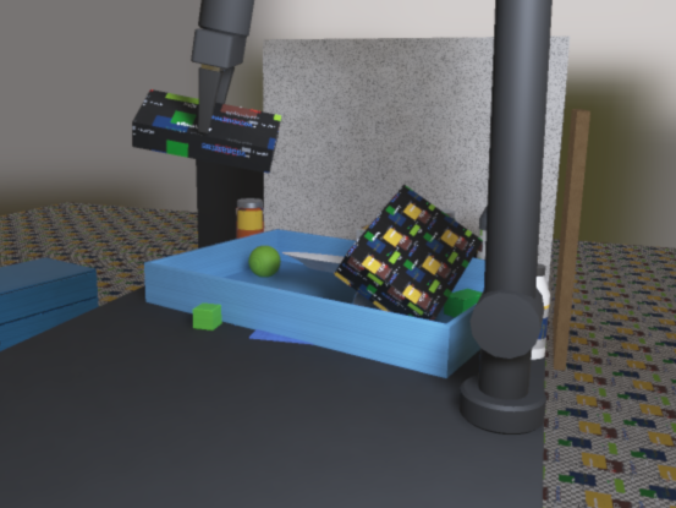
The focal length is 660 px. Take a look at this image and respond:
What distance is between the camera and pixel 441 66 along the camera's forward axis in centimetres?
165.7

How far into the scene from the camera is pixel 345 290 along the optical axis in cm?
130.4

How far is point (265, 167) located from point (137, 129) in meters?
0.17

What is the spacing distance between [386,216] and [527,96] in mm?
437

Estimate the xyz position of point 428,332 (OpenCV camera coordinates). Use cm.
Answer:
(12.5, 10.8, 91.3)

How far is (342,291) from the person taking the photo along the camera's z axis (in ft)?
4.25

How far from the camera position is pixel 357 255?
1.03 metres

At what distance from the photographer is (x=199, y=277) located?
44.61 inches

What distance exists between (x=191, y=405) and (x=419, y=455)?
0.29 m

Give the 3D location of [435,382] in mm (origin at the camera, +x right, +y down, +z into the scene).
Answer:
(133, 175, 898)

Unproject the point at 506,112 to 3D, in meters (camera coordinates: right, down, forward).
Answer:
(0.181, -0.152, 0.703)

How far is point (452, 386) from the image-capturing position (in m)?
0.89

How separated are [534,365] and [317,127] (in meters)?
1.03

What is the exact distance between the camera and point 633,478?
6.693ft

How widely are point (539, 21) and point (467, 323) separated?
44.0cm

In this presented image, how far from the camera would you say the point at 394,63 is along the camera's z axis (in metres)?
1.69

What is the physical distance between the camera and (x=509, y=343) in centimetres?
74.2

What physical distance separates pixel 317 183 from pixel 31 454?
1.23 m
